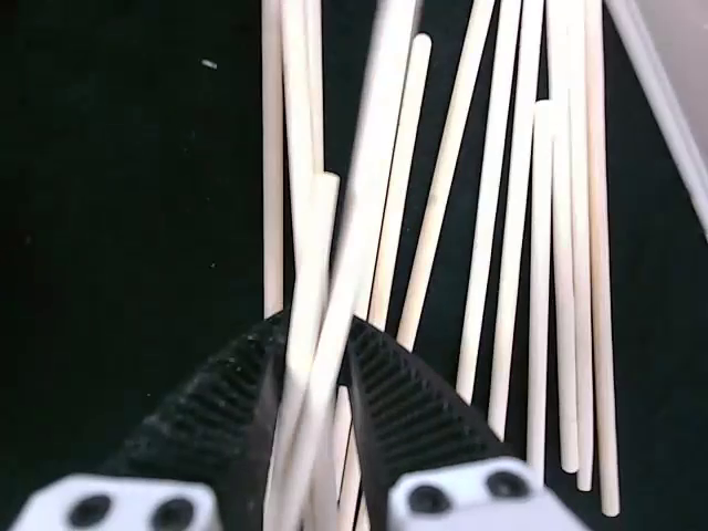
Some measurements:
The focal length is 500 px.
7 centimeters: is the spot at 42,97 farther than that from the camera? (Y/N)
Y
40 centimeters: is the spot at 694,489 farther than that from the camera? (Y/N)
N
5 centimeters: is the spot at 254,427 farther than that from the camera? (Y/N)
Y
